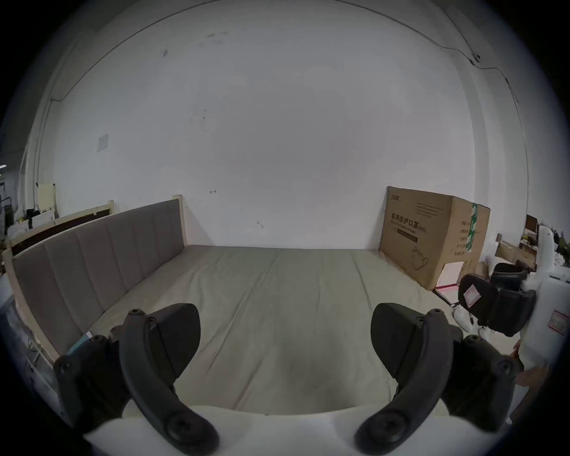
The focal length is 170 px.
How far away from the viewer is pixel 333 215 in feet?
3.73

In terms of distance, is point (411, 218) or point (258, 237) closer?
point (411, 218)

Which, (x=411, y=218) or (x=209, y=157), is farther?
(x=209, y=157)

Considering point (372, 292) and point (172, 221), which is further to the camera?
point (172, 221)

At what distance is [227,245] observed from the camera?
118.5 cm

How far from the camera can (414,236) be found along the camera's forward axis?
80.5 cm

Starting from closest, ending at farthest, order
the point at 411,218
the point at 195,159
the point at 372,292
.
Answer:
1. the point at 372,292
2. the point at 411,218
3. the point at 195,159

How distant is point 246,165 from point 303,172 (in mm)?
373

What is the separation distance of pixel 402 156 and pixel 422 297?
39.58 inches

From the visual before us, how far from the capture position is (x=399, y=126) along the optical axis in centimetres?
94.2

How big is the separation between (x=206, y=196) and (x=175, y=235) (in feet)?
1.14

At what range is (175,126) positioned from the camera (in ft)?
3.04

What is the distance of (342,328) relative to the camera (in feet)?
1.58

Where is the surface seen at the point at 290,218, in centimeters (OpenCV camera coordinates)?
(3.3, -7.1, 113.8)

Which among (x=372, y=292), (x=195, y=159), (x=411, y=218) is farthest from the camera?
(x=195, y=159)

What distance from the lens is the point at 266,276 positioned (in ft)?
2.64

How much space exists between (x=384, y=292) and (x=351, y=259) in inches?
14.49

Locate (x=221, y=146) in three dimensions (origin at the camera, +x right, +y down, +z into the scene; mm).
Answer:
(-431, -552, 997)

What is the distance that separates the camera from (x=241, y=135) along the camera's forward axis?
3.220 ft

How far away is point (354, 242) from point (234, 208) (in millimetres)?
906

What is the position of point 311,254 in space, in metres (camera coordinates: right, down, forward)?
(0.171, 0.168, 1.082)

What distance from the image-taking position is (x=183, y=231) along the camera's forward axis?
1124 mm

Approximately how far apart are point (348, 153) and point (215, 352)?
1248mm
